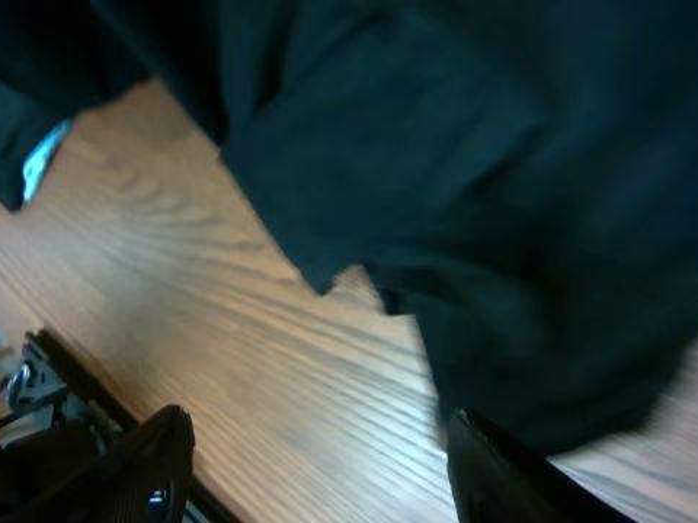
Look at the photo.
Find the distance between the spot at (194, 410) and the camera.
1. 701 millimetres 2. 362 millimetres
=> 2.
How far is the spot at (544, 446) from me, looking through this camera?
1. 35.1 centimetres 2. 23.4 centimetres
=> 2.
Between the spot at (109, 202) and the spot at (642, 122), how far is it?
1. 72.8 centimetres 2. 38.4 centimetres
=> 2.
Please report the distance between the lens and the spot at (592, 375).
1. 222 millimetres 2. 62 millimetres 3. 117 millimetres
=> 1.
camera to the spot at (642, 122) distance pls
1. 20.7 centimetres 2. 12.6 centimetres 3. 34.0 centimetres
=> 1.
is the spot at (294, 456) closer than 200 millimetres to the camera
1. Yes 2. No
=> 2.
